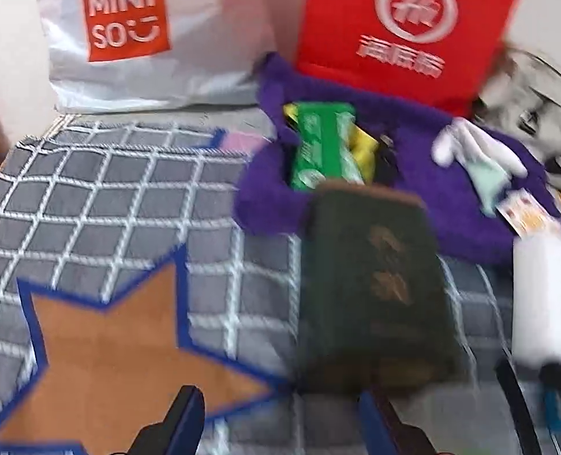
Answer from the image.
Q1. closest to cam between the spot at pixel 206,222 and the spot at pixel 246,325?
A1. Looks like the spot at pixel 246,325.

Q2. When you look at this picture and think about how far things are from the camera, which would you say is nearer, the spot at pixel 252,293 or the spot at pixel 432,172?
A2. The spot at pixel 252,293 is nearer the lens.

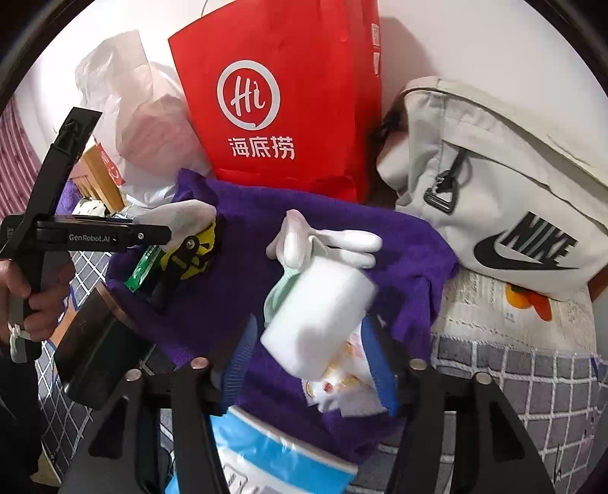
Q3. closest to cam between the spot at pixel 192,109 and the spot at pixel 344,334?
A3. Looks like the spot at pixel 344,334.

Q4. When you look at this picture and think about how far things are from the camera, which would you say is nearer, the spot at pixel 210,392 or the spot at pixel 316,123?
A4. The spot at pixel 210,392 is nearer the lens.

